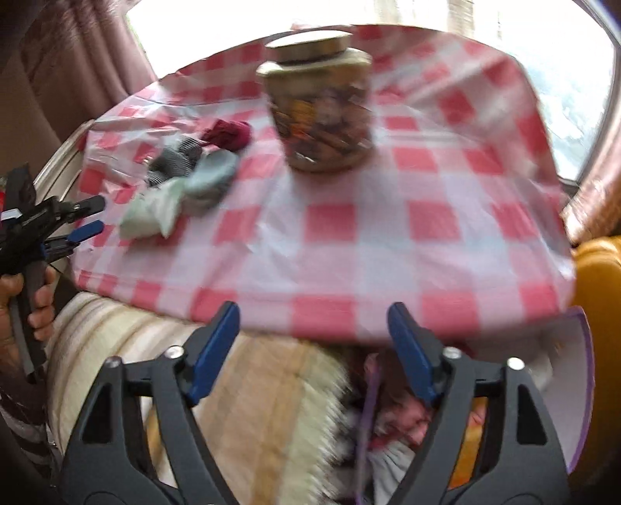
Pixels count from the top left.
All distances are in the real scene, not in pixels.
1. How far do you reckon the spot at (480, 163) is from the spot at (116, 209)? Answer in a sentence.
The spot at (480, 163) and the spot at (116, 209) are 64.7 cm apart.
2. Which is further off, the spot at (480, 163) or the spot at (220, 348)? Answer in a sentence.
Of the two, the spot at (480, 163) and the spot at (220, 348), the farther is the spot at (480, 163).
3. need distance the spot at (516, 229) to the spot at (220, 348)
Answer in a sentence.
The spot at (220, 348) lies at a distance from the spot at (516, 229) of about 28.0 cm.
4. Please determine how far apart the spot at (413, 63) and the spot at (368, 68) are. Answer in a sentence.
Going straight from the spot at (413, 63) to the spot at (368, 68) covers 26.8 cm.
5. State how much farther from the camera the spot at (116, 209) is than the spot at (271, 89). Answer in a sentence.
The additional distance from the camera to the spot at (116, 209), beyond the spot at (271, 89), is 15.6 cm.
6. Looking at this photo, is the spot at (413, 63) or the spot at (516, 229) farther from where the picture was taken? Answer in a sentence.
Of the spot at (413, 63) and the spot at (516, 229), the one farther from the camera is the spot at (413, 63).
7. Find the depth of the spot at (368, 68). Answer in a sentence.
Measured from the camera, the spot at (368, 68) is 20.2 cm away.
